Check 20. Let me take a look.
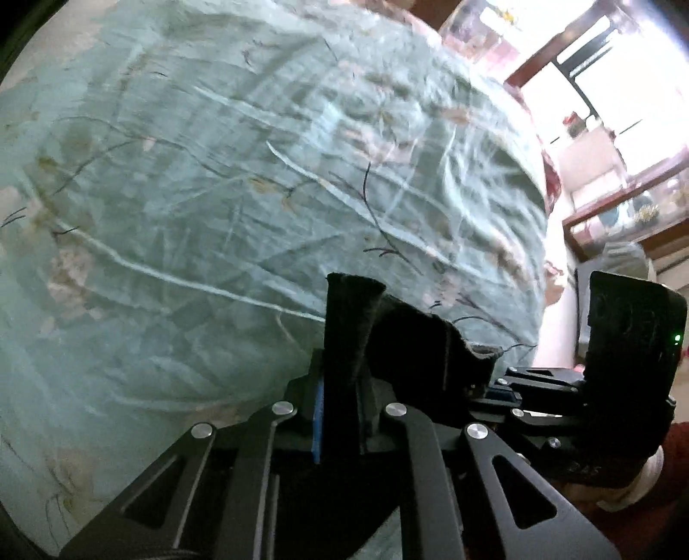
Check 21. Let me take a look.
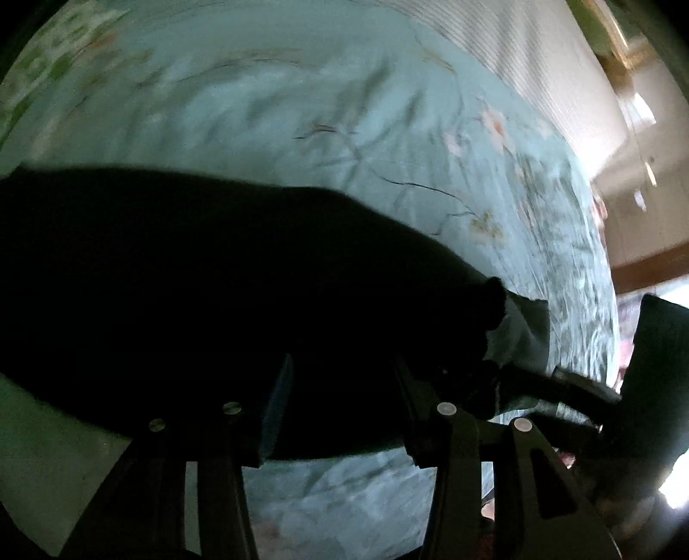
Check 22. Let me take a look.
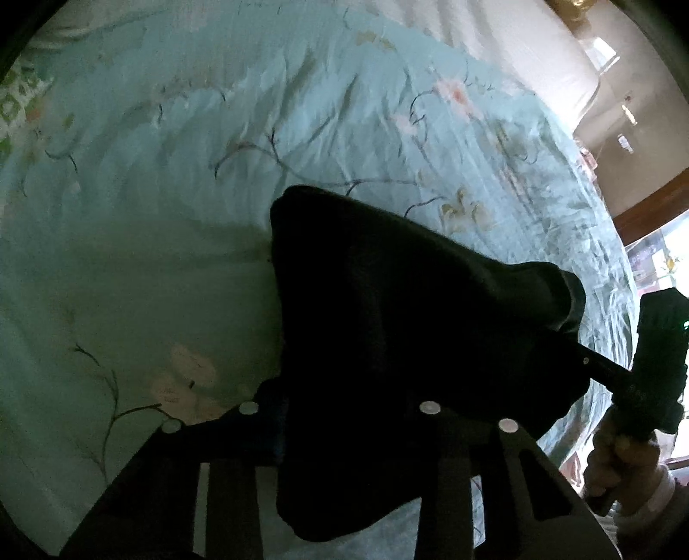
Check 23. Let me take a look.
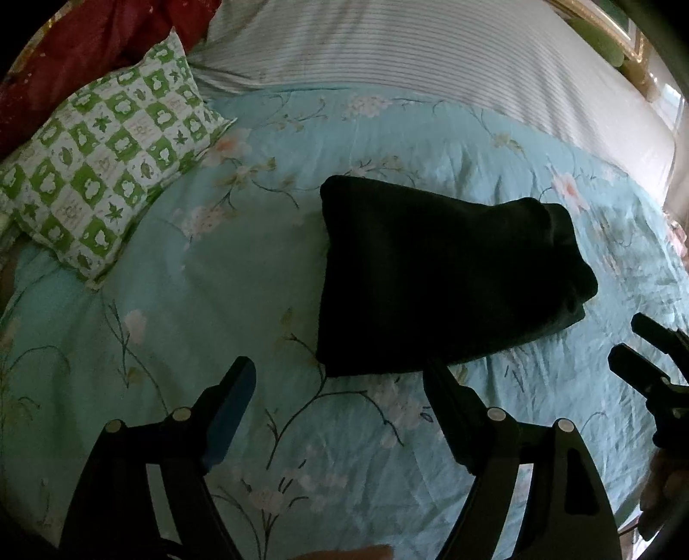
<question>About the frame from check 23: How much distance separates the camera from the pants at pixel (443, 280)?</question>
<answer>19.8 cm</answer>
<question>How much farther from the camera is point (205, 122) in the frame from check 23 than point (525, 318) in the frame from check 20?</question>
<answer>9.8 cm</answer>
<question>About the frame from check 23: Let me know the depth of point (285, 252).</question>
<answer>24.9 cm</answer>
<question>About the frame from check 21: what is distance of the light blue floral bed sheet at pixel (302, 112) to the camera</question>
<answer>20.2 cm</answer>
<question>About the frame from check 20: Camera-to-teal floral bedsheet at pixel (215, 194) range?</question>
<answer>15.2 cm</answer>
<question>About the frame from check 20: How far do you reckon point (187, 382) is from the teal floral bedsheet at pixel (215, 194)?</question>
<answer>11.5 cm</answer>
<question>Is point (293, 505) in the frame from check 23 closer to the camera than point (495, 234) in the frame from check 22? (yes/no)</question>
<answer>yes</answer>
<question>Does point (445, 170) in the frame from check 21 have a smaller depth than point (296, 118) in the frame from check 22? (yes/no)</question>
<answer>no</answer>
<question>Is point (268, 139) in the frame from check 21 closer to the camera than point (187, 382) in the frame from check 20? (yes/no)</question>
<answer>no</answer>
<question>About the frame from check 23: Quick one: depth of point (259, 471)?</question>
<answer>15.4 cm</answer>
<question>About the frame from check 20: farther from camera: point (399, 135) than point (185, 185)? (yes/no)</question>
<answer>yes</answer>
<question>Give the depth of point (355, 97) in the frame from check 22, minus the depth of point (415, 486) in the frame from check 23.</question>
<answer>4.8 cm</answer>
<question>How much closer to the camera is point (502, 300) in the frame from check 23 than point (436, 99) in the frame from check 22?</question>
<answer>6.4 cm</answer>
